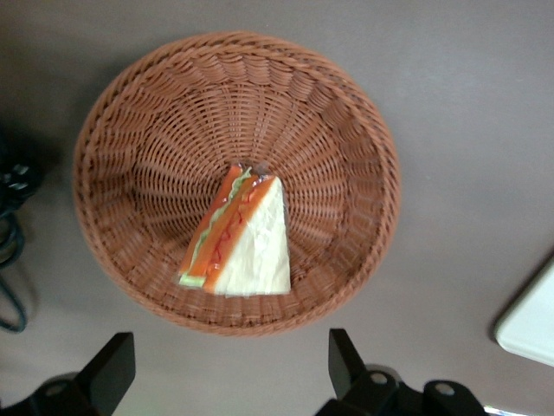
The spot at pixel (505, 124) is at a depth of 0.34 m.
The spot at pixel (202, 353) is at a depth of 0.44 m.
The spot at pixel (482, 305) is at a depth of 0.43 m.
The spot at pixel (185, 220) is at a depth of 0.35 m.
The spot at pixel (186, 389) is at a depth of 0.47 m.
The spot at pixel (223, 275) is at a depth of 0.25 m.
